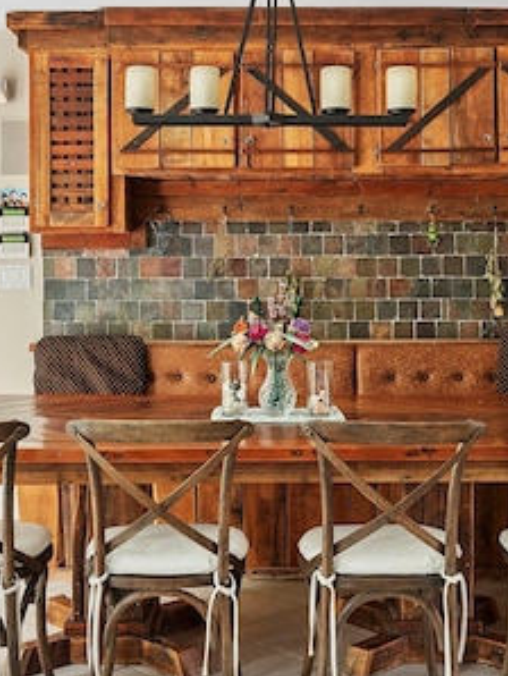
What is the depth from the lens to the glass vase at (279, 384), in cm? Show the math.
Edges: (280, 352), (280, 415)
True size across the view ~ 21.5 cm
Size in pixels = 415 - 352 = 63 px
Focal length ~ 960 px
Distance = focal length * true size / size in pixels = 960 * 21.5 / 63 = 327.6 cm
